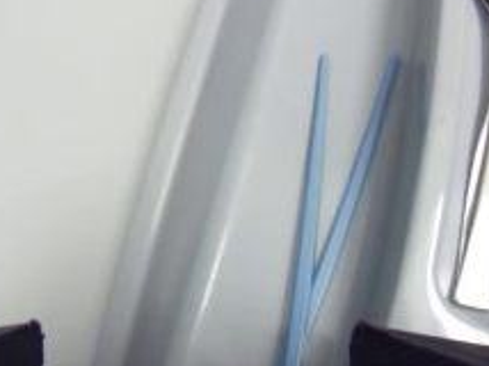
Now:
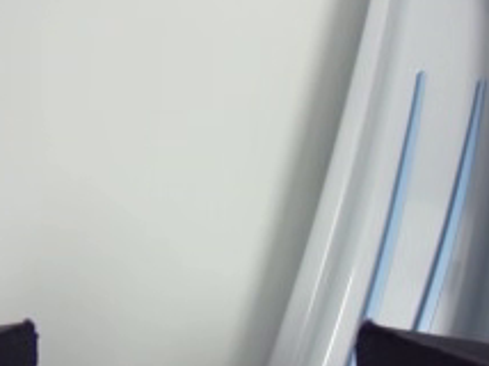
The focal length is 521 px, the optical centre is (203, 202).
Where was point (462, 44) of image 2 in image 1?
[361, 11]
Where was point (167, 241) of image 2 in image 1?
[17, 267]
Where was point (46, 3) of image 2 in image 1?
out of view
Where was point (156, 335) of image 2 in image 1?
out of view
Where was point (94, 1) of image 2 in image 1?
out of view
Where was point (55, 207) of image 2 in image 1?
out of view
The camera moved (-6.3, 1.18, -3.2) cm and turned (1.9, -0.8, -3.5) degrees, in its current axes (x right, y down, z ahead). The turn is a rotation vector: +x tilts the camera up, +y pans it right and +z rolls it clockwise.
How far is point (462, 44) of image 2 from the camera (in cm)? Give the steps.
Same point in image 1: (361, 11)
Lens distortion: too large to triangulate
Depth by eye ≈ 25.4 cm
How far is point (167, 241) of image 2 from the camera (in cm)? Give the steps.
Same point in image 1: (17, 267)
Lens distortion: too large to triangulate
Depth by eye ≈ 24.9 cm
